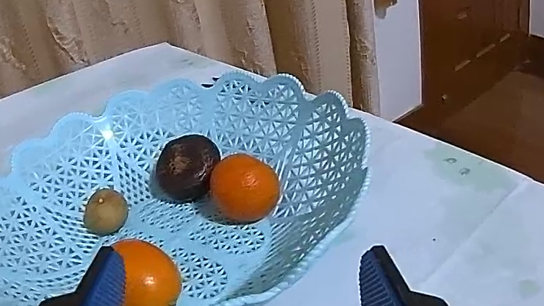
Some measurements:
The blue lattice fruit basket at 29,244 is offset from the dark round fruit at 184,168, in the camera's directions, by 8.5 centimetres to the left, 4.2 centimetres down and 4.1 centimetres back.
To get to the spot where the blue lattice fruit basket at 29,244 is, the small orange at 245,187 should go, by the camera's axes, 12.1 centimetres to the left, 3.4 centimetres down and 0.6 centimetres back.
